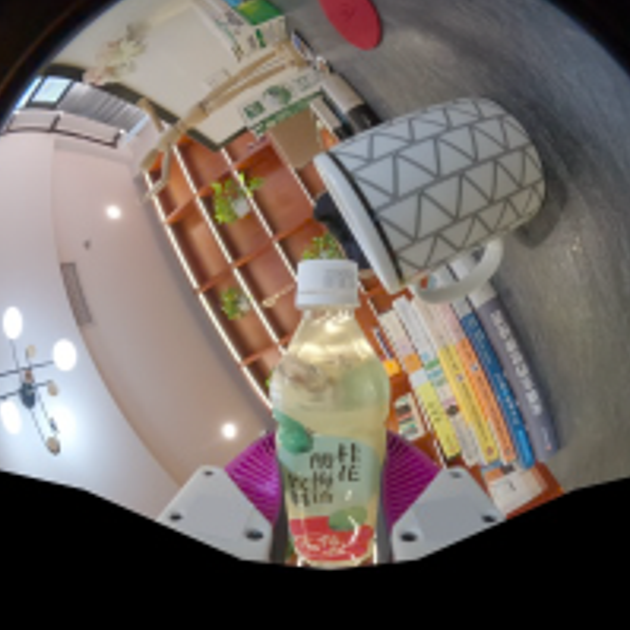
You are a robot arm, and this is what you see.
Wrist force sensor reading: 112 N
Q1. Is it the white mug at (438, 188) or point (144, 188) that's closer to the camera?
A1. white mug at (438, 188)

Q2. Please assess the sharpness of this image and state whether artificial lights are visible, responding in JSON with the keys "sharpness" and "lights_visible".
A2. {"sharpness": "slightly blurry", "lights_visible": true}

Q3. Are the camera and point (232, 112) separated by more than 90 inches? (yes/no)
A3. no

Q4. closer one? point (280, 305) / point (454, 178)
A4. point (454, 178)

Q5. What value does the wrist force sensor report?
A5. 112 N

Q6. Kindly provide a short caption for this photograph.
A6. Gripper holding a bottled drink near a patterned mug

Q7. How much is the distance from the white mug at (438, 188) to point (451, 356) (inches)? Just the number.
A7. 8.1

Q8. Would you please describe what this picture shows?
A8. A wide-angle view shows a gripper with purple fingers around a plastic drink bottle, with a geometric-patterned mug, a row of books and a wooden shelf with plants beyond it.

